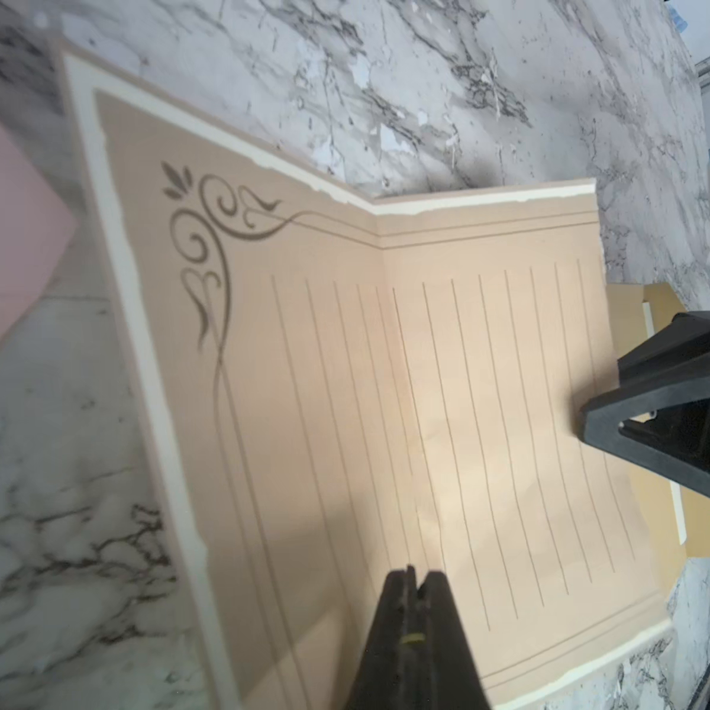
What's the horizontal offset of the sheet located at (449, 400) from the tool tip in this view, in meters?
Compared with the fingertips, the sheet located at (449, 400) sits off to the side by 0.015 meters to the right.
